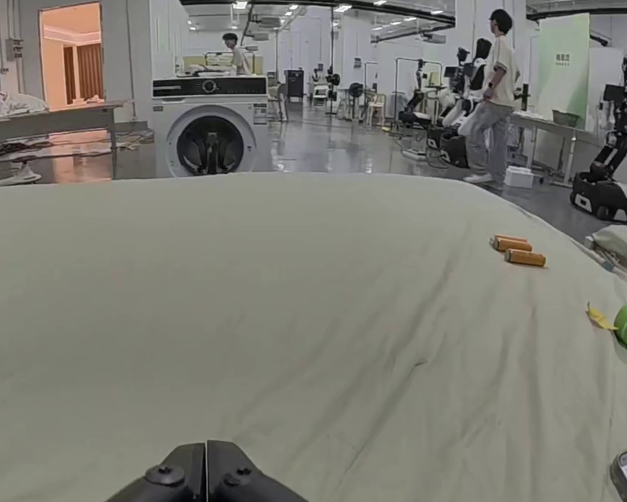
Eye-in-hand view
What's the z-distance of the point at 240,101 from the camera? 195 centimeters
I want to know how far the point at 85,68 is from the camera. 603 centimeters
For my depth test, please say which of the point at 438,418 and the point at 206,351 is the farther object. the point at 206,351
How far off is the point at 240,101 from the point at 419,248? 158 centimeters
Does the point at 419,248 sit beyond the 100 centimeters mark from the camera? no
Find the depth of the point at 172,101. 187 centimeters
